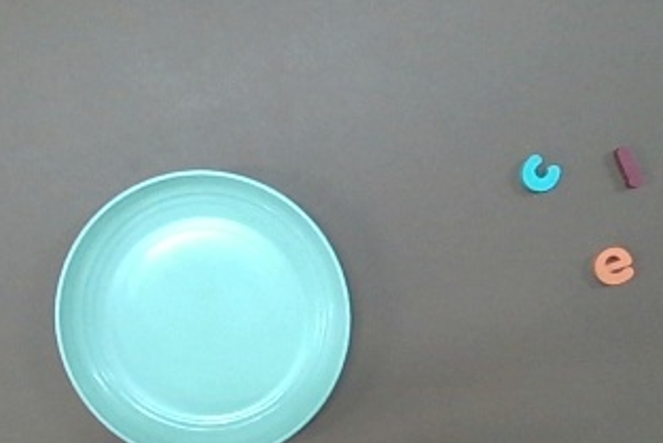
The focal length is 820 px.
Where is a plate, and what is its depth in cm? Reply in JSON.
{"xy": [202, 304], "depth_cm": 56.6}
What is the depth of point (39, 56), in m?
0.55
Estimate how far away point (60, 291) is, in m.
0.55
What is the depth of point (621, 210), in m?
0.55
